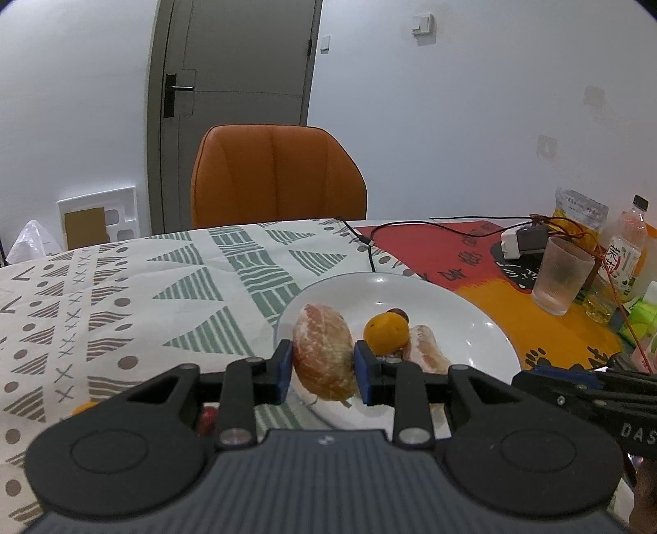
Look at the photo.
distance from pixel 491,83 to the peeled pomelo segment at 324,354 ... 90.2 cm.
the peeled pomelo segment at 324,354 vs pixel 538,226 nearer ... The peeled pomelo segment at 324,354.
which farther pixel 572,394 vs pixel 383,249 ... Pixel 383,249.
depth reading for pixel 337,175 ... 78.4 cm.
